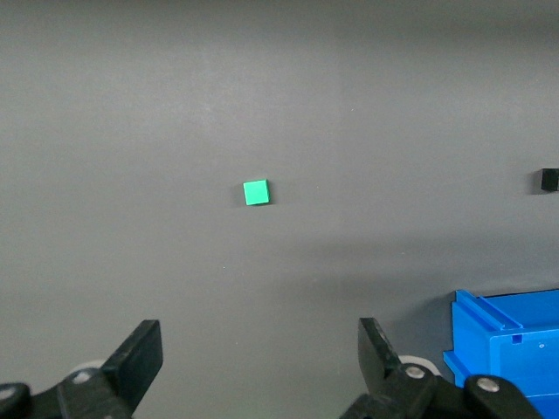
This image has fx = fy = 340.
if the hand moves 20 centimetres straight ahead, does it still fall short of the green cube near column 257, row 194
Options: No | Yes
Yes
Say whether the arm needs to shift left or right to align with the green cube near column 257, row 194.
Options: left | right
left
quick one: wrist camera frame, up or down for the fingers to point at the green cube near column 257, row 194
Options: down | up
up
